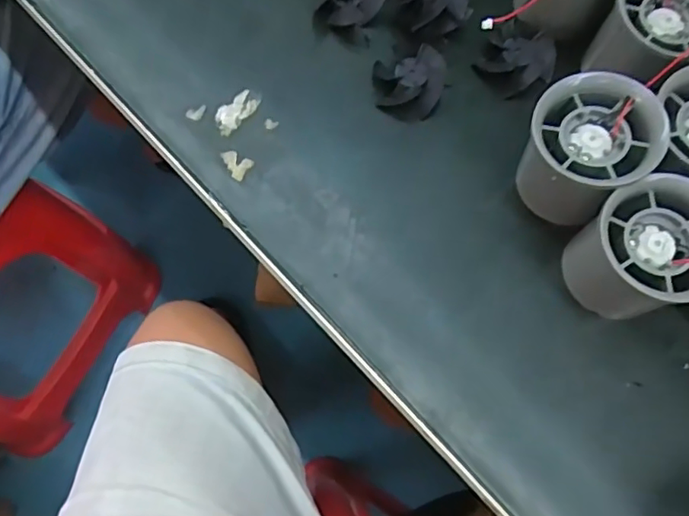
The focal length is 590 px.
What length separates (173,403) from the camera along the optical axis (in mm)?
451

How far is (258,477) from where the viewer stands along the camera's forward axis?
45.3 cm

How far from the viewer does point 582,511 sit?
273mm

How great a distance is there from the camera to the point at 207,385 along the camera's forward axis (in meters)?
0.470

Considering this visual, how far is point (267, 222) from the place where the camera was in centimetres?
30.5

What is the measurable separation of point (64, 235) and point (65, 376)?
0.226m

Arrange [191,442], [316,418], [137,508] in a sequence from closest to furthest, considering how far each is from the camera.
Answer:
[137,508], [191,442], [316,418]

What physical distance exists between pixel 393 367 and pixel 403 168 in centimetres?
10.7

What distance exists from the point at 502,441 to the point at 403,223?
0.117 m

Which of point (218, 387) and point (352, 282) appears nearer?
point (352, 282)

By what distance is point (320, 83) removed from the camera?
0.333m

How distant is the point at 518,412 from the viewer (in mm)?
286

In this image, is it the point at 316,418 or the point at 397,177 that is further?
the point at 316,418

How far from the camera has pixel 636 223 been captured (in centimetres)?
26.5

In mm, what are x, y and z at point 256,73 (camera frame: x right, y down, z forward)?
(-50, -105, 333)

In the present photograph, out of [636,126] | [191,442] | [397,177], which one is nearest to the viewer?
[636,126]

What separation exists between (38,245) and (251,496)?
1.536ft

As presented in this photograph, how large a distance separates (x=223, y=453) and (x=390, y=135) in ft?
0.903

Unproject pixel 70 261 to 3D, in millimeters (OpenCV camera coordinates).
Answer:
(-382, 5, 798)

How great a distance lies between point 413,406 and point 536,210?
120 millimetres

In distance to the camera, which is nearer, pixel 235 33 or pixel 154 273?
pixel 235 33

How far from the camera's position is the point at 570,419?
0.934 ft

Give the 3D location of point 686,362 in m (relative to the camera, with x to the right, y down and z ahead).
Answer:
(0.164, 0.051, 0.291)
